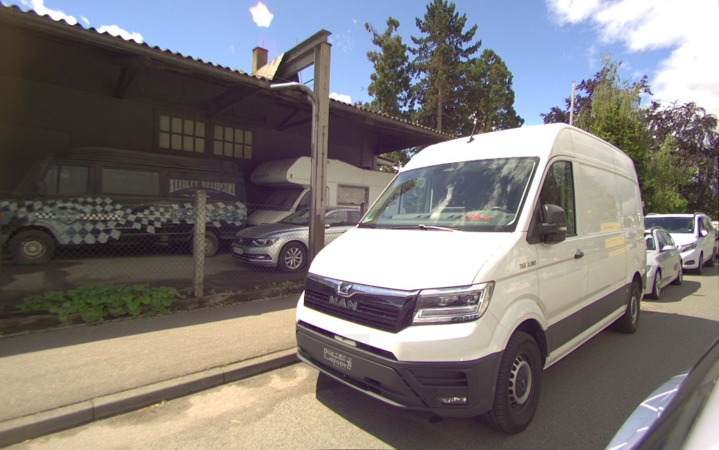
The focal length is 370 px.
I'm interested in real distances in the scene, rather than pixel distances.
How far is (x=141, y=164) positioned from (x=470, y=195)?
7.50 meters

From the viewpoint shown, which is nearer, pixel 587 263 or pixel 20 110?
pixel 587 263

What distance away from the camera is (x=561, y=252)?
3208 mm

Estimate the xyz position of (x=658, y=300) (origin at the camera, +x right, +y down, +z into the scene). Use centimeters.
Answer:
(593, 149, 725)

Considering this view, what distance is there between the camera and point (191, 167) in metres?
9.30

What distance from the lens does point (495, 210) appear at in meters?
3.11

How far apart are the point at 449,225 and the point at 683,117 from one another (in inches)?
1860

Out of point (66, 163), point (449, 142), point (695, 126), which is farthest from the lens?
point (695, 126)

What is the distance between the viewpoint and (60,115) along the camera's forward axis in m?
9.48

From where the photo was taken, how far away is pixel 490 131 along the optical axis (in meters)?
4.13

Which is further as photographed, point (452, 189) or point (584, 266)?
point (452, 189)

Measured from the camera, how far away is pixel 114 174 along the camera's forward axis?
26.8 ft

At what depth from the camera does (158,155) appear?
888 cm

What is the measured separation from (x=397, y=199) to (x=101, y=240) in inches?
275

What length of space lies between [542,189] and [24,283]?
7491 millimetres

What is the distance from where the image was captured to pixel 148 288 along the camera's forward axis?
19.6 ft

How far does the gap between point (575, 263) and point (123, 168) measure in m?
8.80

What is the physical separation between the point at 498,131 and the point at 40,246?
855 centimetres

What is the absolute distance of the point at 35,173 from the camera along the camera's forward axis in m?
7.37

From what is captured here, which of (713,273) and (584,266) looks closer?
(584,266)

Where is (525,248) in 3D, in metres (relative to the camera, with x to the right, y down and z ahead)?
(1.28, 0.20, 2.79)

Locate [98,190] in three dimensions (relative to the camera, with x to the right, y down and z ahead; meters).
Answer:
(-5.46, -0.61, 7.93)

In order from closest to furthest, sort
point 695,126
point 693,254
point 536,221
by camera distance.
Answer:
point 536,221 → point 693,254 → point 695,126
